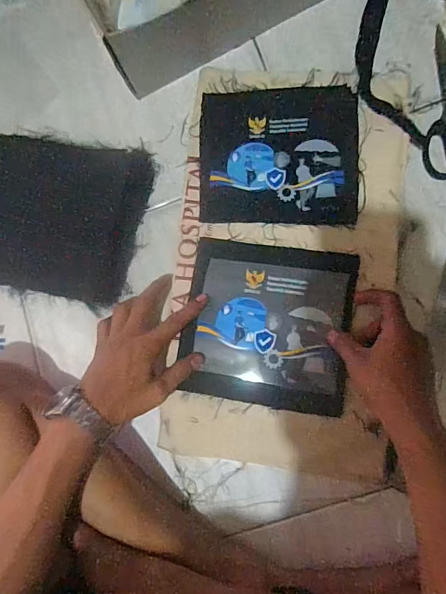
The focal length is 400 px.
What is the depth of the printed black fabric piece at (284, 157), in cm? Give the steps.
Edge pixels: (198, 158), (358, 157)
Real size: about 18.9 cm
Apparent size = sqrt((358 - 198)^2 + (158 - 157)^2) = 160 px
Depth = focal length * real size / apparent size = 400 * 18.9 / 160 = 47.2 cm
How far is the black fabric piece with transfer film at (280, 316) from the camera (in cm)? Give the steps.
Edge pixels: (176, 353), (345, 373)
Real size: about 18.7 cm
Apparent size = sqrt((345 - 176)^2 + (373 - 353)^2) = 170 px
Depth = focal length * real size / apparent size = 400 * 18.7 / 170 = 44.0 cm
